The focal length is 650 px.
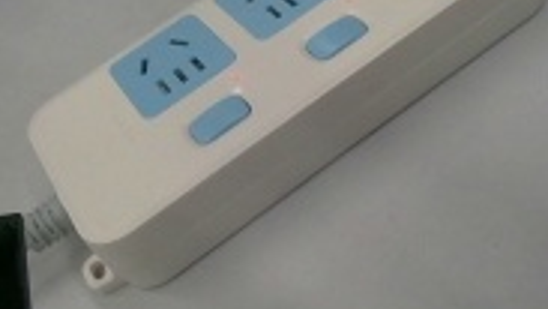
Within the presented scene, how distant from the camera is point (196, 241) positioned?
0.19 m

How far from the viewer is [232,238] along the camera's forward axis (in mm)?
196

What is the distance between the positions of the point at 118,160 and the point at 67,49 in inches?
4.61

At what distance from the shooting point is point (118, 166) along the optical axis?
188mm

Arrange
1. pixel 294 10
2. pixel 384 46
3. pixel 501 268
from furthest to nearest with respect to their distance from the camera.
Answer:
1. pixel 294 10
2. pixel 384 46
3. pixel 501 268

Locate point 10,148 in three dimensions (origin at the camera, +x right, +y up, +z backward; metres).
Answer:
(-0.104, 0.002, -0.257)

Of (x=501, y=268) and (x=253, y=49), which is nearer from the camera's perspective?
(x=501, y=268)

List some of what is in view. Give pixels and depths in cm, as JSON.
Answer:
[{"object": "small blue switch", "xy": [333, 40], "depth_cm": 19.2}]

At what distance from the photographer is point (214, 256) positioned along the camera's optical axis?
0.19 metres

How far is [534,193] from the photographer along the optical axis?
0.573ft

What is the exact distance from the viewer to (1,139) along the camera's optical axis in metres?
0.26

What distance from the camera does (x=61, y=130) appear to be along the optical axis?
206mm

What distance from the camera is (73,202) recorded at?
0.18 metres

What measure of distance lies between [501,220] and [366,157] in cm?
4.5

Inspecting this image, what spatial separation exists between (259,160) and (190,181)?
0.067ft

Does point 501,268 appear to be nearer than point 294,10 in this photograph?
Yes

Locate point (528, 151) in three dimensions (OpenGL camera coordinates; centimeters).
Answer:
(7.2, 0.1, -18.3)

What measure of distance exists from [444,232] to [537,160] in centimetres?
3.3
